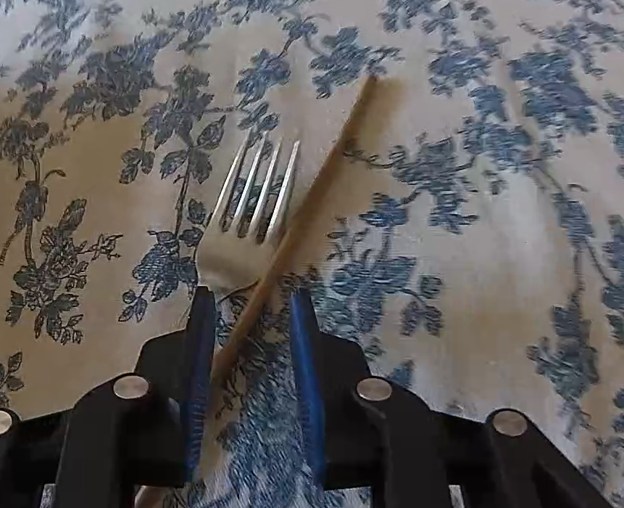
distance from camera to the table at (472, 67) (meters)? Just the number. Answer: 0.20
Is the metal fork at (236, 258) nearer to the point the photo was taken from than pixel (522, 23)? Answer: Yes.
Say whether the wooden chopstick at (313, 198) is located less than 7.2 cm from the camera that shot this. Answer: No.
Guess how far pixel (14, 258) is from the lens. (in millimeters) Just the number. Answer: 152
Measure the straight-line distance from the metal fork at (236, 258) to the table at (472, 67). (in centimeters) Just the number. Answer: 15
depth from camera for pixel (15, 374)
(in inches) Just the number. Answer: 5
